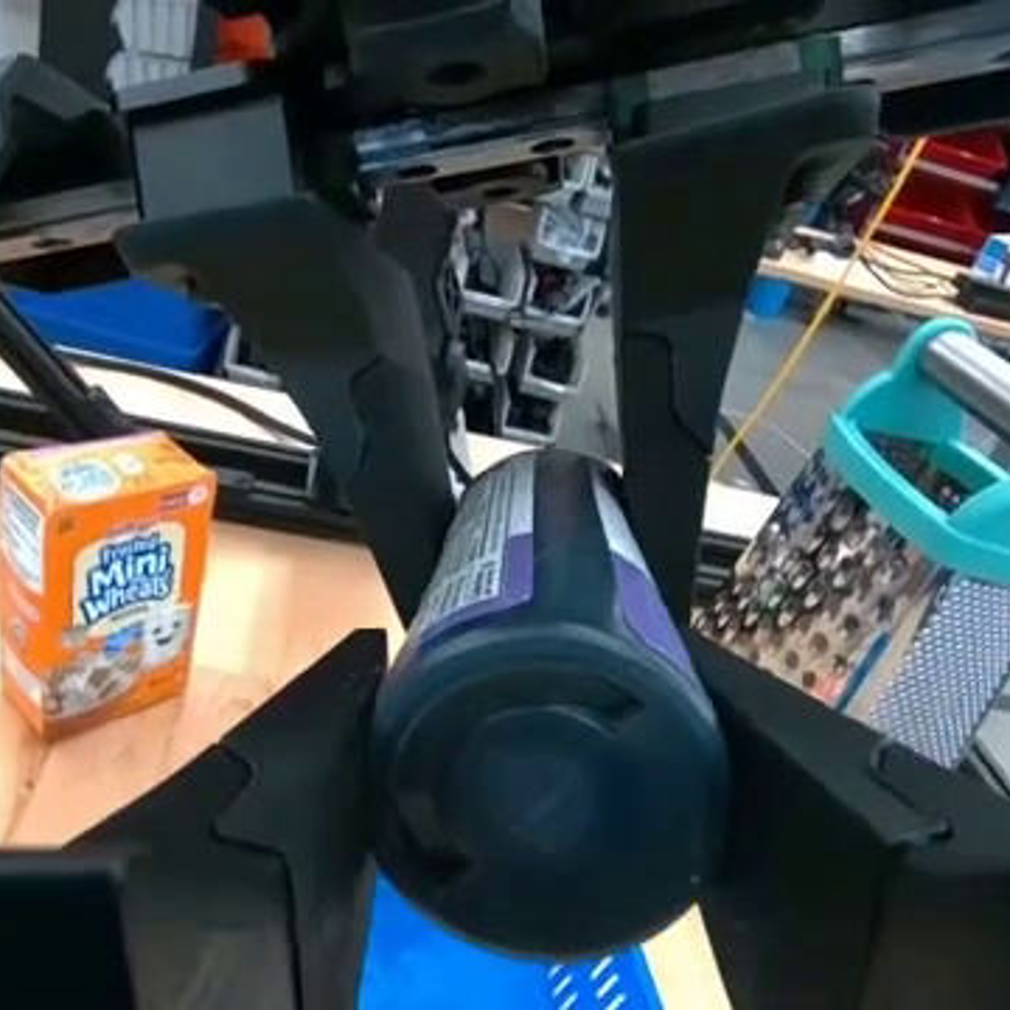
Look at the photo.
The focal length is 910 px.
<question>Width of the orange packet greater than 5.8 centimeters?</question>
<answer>yes</answer>
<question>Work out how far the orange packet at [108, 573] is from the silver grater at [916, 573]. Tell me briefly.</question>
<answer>I'd say 32.9 centimeters.</answer>
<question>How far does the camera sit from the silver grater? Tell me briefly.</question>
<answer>Maybe 37.0 centimeters.</answer>
